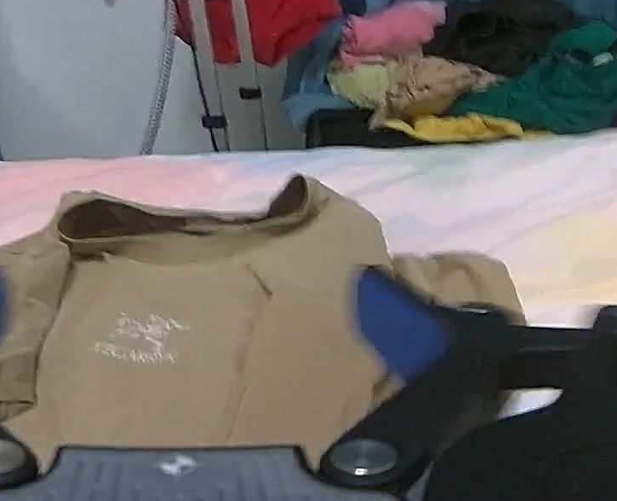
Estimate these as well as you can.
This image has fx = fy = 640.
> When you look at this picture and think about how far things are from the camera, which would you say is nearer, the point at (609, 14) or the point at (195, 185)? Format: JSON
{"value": "point at (195, 185)"}
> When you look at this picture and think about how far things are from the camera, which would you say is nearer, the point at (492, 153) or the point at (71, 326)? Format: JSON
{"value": "point at (71, 326)"}
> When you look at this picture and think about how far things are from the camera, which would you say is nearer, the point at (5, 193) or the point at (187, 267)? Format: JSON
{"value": "point at (187, 267)"}
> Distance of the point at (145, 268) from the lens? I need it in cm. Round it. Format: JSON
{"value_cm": 49}
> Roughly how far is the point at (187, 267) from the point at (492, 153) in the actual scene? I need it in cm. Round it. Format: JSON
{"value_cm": 38}
